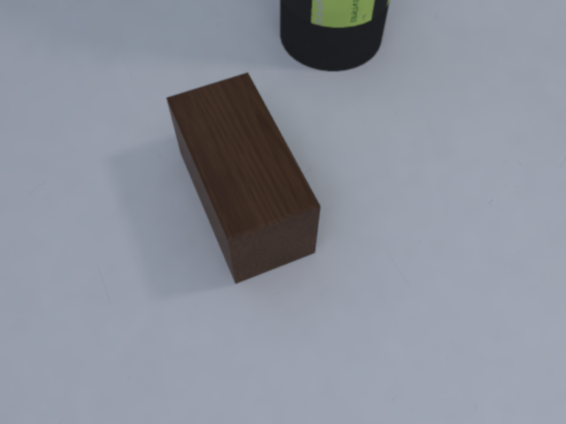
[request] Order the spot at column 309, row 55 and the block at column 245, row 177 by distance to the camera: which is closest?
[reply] block at column 245, row 177
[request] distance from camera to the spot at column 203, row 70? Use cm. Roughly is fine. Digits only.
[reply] 40
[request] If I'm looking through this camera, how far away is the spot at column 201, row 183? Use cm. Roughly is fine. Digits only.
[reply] 30
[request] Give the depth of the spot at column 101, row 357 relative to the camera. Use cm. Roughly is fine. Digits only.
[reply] 30
